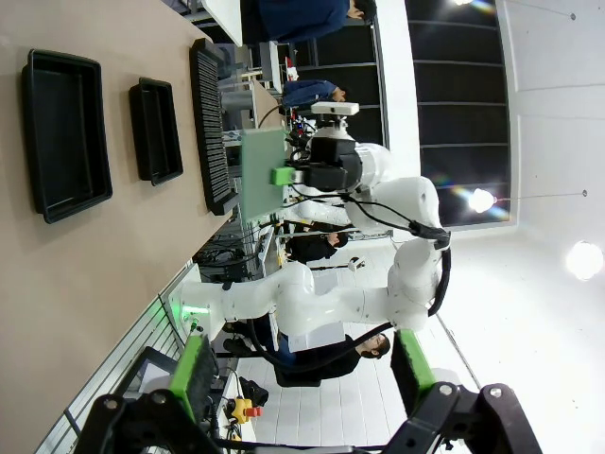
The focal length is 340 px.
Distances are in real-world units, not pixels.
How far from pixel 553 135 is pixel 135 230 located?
223.21 inches

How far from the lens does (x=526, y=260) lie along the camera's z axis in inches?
175.58

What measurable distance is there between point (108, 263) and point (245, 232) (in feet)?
4.879

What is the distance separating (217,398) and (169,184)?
0.773m

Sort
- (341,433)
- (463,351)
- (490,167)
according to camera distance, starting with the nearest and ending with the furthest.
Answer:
1. (341,433)
2. (463,351)
3. (490,167)

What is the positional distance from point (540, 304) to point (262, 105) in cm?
391.9

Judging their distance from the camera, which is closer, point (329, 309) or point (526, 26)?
point (329, 309)

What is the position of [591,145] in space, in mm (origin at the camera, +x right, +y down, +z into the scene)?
(3907, -1170, 3315)

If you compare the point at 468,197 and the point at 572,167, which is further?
the point at 468,197

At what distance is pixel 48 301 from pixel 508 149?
21.783 ft

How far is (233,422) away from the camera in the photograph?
3.590 ft

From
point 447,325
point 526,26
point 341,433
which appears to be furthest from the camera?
point 526,26

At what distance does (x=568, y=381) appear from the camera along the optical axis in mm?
2300

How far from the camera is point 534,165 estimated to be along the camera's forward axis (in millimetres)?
4714

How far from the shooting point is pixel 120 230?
1.555 feet

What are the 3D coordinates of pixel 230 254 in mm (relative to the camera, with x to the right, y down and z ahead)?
(-513, 164, 2369)

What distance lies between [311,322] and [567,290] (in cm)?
440.1

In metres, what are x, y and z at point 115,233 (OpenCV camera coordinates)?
(-0.280, 0.002, 0.459)

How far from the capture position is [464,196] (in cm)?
568.8

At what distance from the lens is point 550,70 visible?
3.785 m

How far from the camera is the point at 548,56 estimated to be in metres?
3.736

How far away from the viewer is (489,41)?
4.758 meters

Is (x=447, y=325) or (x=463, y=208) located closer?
(x=447, y=325)
